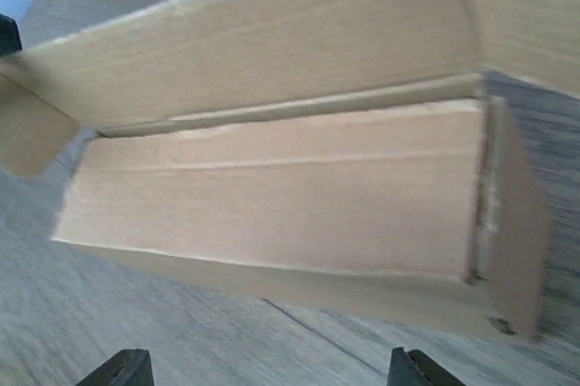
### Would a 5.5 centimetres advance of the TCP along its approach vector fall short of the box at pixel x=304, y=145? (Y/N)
Y.

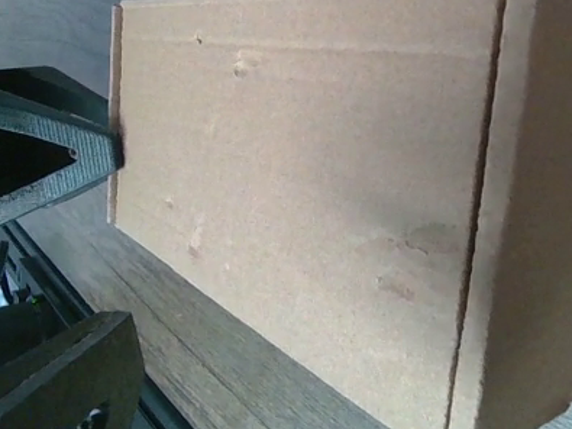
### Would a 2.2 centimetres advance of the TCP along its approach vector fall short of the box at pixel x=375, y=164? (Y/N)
Y.

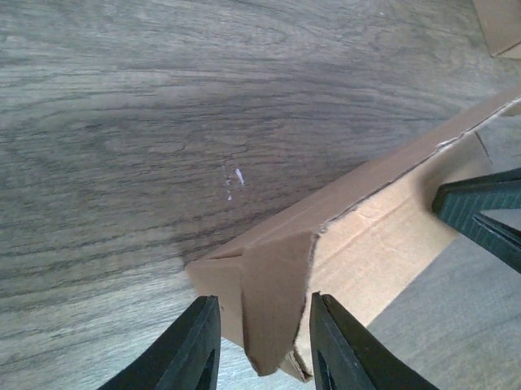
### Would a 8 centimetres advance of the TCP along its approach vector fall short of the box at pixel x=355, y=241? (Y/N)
N.

